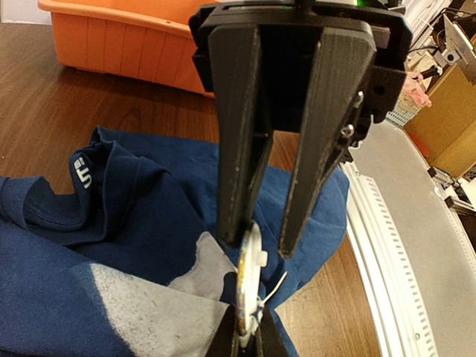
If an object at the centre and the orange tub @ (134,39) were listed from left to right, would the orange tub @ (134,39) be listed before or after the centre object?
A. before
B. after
A. before
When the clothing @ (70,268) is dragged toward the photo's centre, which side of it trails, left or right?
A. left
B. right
A. left
